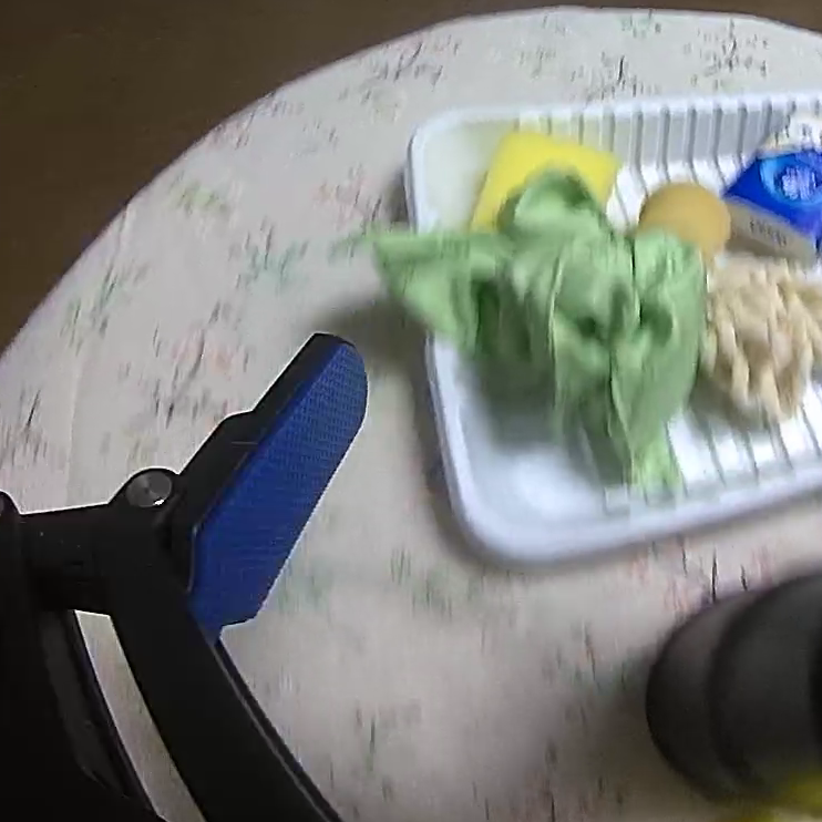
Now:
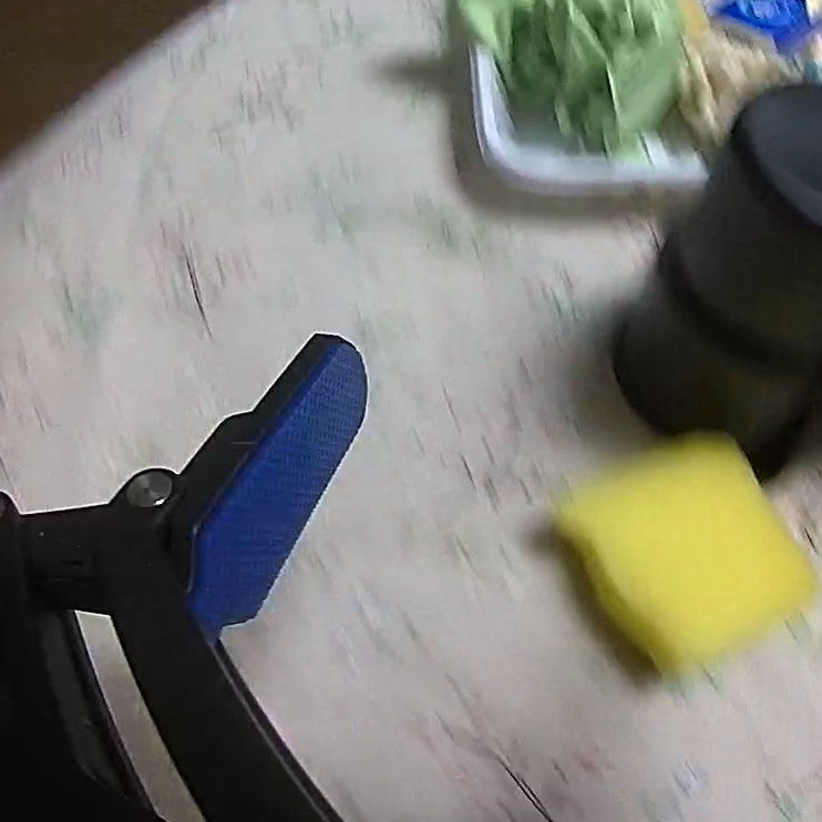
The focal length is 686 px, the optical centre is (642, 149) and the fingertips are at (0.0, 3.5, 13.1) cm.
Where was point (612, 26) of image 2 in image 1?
[610, 325]
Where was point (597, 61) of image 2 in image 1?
[594, 373]
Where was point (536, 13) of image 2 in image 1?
[505, 289]
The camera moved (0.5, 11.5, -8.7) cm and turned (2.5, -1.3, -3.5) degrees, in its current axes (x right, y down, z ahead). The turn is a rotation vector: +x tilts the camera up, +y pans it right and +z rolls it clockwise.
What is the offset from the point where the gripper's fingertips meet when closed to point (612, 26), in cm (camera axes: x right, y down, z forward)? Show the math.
Match in image 1: (610, 325)
Lens distortion: small
With the camera's turn undone = (610, 325) rotated by (-2.5, 1.3, 3.5) degrees = (614, 355)
Parallax in y = 355 − 26 = 329 px
Pixels from centre = 355 − 149 = 206 px
Depth = (focal length × move down − pixels from centre × move ahead) / parallax = (686 × 11.5 − 206 × (-8.7)) / 329 = (7889 − (-1792.2)) / 329 = 9681.2 / 329 = 29.4 cm
Right of the camera = (x − centre x) × depth / focal length = (612 − 642) × 29.4 / 686 = -1.3 cm
Down from the camera = (y − centre y) × depth / focal length = (26 − 149) × 29.4 / 686 = -5.3 cm
Offset = (right, down, depth) − fingertips = (-1.3, -5.3, 29.4) − (0.0, 3.5, 13.1) = (-1.3, -8.8, 16.3) cm
Between the fingers? no
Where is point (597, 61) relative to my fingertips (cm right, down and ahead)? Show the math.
Match in image 1: (594, 373)
Lens distortion: small
With the camera's turn undone = (594, 373) rotated by (-2.5, 1.3, 3.5) degrees = (594, 403)
Parallax in y = 403 − 61 = 342 px
Pixels from centre = 403 − 149 = 254 px
Depth = (focal length × move down − pixels from centre × move ahead) / parallax = (686 × 11.5 − 254 × (-8.7)) / 342 = (7889 − (-2209.8)) / 342 = 10098.8 / 342 = 29.5 cm
Right of the camera = (x − centre x) × depth / focal length = (597 − 642) × 29.5 / 686 = -1.9 cm
Down from the camera = (y − centre y) × depth / focal length = (61 − 149) × 29.5 / 686 = -3.8 cm
Offset = (right, down, depth) − fingertips = (-1.9, -3.8, 29.5) − (0.0, 3.5, 13.1) = (-1.9, -7.3, 16.4) cm
Between the fingers? no
